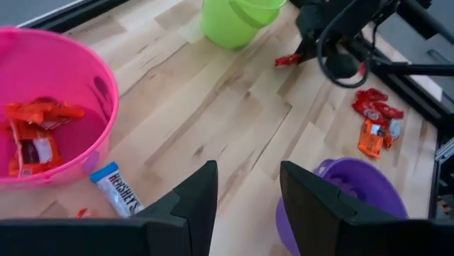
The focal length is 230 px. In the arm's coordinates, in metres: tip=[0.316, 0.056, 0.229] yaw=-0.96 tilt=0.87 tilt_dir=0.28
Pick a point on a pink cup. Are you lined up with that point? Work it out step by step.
Pink cup: pixel (51, 67)
Spot straight below the gripper: (174, 217)
Offset right in the image ≈ -0.161 m
Offset up in the image ≈ 0.140 m
Image right, in the arm's axes = (cos(yaw), sin(yaw)) = (cos(-0.96), sin(-0.96)) = (0.574, -0.819)
Image up, in the arm's axes = (-sin(yaw), cos(yaw)) = (0.819, 0.574)
Move = offset right × image right + offset up × image up = -0.161 × (0.574, -0.819) + 0.140 × (0.819, 0.574) = (0.022, 0.212) m
Target = tip + move = (0.316, 0.056) + (0.022, 0.212) = (0.338, 0.268) m
Distance to move = √(0.022² + 0.212²) = 0.213 m
Lined up (within 0.02 m)? 0.213 ≥ 0.02, so no
